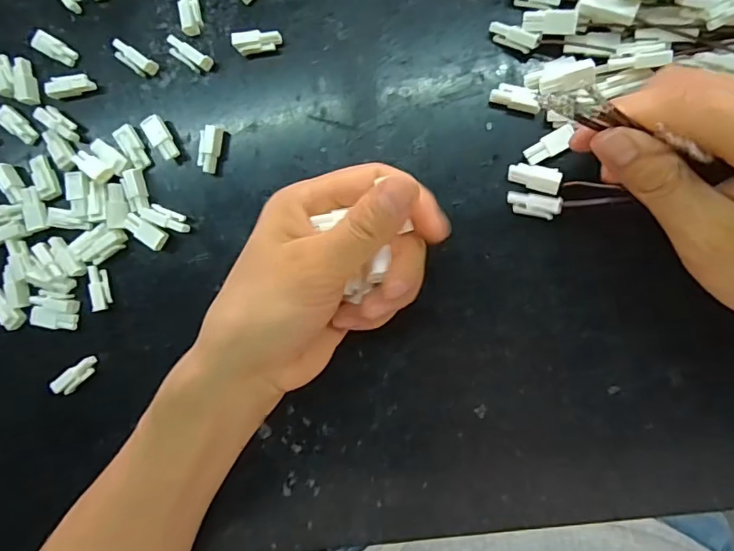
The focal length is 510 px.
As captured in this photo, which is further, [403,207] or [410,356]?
[410,356]

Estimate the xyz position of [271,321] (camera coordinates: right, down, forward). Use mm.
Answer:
(-37, 17, 198)

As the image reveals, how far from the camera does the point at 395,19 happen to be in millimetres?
263

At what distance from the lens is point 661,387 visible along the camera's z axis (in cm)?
25.2

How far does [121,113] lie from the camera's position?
28.5 cm

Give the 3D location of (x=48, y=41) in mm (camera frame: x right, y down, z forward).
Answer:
(-181, -133, 284)

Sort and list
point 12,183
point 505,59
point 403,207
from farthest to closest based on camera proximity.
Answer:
point 12,183 → point 505,59 → point 403,207

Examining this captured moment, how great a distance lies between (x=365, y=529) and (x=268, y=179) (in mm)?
193

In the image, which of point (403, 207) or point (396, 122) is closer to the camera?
point (403, 207)

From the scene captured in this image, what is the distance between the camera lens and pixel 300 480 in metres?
0.283

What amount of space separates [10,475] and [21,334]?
0.298 feet

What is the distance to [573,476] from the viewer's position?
0.855 ft

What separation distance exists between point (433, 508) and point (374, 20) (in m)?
0.258

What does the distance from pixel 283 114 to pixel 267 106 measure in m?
0.010

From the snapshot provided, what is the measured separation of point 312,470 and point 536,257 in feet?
0.534

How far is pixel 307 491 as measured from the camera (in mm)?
282

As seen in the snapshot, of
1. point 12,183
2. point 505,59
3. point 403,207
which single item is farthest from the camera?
point 12,183

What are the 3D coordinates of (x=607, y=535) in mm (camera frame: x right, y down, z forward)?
(153, 164, 335)

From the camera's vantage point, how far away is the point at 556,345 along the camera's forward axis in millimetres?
258

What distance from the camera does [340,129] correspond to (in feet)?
0.883

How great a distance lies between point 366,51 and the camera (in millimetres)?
266

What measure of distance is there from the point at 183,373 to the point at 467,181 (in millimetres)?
163
